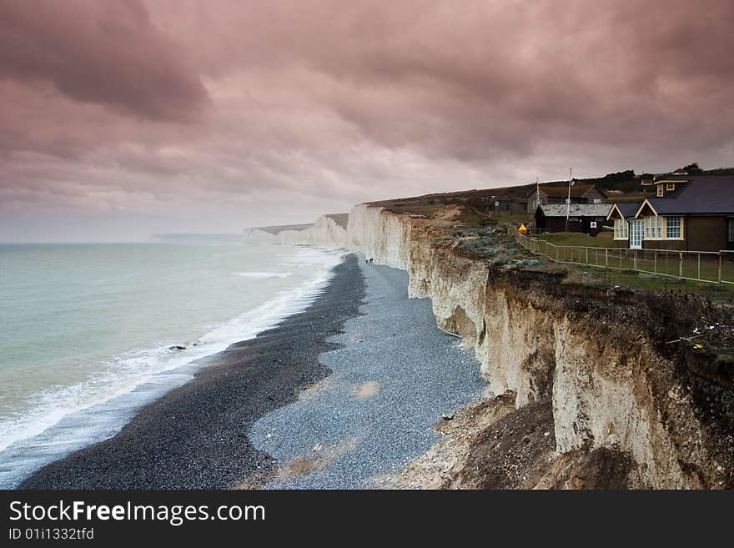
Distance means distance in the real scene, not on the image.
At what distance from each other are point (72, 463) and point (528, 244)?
24.2 m

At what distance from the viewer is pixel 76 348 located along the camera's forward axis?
32.4 metres

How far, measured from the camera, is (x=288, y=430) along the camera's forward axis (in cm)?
1714

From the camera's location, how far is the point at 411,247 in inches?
1786

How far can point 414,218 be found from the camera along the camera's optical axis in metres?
63.0

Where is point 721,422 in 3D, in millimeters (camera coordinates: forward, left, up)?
(6551, -5419, -2267)

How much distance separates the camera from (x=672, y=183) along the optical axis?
26.5m

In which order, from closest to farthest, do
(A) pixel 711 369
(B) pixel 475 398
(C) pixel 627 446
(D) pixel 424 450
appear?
1. (A) pixel 711 369
2. (C) pixel 627 446
3. (D) pixel 424 450
4. (B) pixel 475 398

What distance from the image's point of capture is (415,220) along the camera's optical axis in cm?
5944

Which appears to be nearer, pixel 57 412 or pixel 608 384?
pixel 608 384

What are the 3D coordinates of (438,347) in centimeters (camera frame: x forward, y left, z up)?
(2509, -417, -429)

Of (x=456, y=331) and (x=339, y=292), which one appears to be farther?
(x=339, y=292)

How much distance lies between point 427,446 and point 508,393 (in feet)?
11.6

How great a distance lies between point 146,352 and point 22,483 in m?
16.8

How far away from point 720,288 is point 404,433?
34.4 ft

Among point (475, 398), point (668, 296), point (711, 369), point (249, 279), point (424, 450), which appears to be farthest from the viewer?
point (249, 279)

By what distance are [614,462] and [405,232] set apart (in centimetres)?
6023

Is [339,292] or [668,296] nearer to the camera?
[668,296]

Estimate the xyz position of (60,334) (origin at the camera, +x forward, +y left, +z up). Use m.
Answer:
(36.53, 26.10, -5.11)

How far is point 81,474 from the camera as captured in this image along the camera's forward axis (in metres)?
15.2

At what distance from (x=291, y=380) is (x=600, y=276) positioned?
52.0 feet

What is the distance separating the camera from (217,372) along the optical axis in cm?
2555

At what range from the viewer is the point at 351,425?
1691 centimetres
